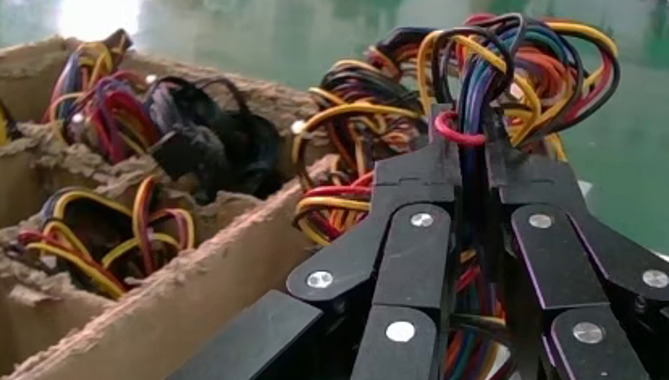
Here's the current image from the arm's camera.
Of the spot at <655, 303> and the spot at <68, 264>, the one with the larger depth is the spot at <68, 264>.
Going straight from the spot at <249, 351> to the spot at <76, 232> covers 27 cm.
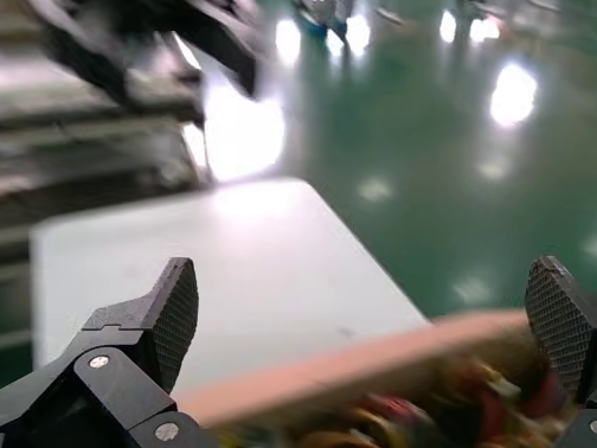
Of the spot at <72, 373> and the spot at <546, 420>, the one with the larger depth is the spot at <546, 420>.
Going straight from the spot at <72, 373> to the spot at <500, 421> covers 36 cm.
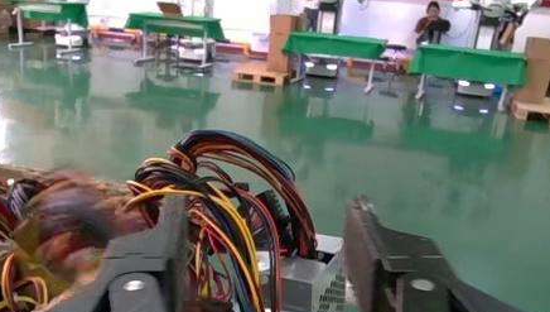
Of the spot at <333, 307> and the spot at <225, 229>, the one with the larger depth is the spot at <333, 307>.
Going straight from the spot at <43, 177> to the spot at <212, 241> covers 24 cm.
